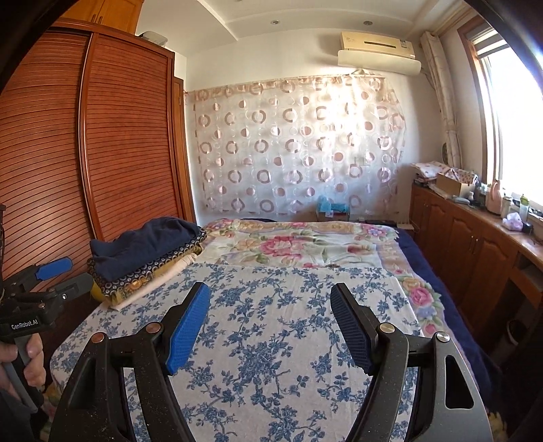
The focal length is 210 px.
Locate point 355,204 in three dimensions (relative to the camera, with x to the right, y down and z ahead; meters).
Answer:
(0.867, -0.303, 2.039)

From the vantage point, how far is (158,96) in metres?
0.99

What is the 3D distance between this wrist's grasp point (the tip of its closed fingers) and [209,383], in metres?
0.23

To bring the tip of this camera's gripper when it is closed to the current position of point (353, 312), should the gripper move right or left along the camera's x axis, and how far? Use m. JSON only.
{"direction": "right", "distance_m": 0.038}

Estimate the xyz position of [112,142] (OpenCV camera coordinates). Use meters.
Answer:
(-0.759, -0.435, 0.734)

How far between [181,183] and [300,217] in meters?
1.29

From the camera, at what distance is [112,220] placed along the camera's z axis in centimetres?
79.6

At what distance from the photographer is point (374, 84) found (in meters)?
1.55

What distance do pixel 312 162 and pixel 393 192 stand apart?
901 millimetres

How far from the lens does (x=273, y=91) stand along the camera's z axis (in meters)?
1.80

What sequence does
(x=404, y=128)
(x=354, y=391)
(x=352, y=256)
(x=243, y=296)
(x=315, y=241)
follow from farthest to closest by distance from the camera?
(x=404, y=128) > (x=315, y=241) > (x=352, y=256) > (x=243, y=296) > (x=354, y=391)

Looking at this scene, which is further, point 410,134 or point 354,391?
point 410,134

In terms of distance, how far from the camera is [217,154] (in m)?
2.16

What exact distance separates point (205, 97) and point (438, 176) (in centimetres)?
249.0

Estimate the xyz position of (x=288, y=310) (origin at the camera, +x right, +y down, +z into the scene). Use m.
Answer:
(0.035, 0.147, 0.389)

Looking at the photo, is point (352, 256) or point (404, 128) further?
point (404, 128)

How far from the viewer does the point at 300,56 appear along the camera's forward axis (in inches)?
63.35

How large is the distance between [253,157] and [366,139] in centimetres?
118.0

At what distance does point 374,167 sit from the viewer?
1857mm

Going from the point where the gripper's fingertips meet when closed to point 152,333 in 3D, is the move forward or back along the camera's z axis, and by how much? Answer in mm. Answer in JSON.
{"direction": "back", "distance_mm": 58}

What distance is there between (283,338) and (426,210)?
1.91 metres

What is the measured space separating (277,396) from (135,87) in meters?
1.40

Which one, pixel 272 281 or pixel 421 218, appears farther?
pixel 421 218

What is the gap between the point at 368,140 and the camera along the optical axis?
1.79 metres

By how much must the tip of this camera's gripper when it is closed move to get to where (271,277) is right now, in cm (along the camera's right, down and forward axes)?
(0.2, 6.6, 36.7)

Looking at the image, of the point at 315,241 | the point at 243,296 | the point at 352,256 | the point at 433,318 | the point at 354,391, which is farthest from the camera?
the point at 315,241

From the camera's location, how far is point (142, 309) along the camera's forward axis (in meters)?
0.37
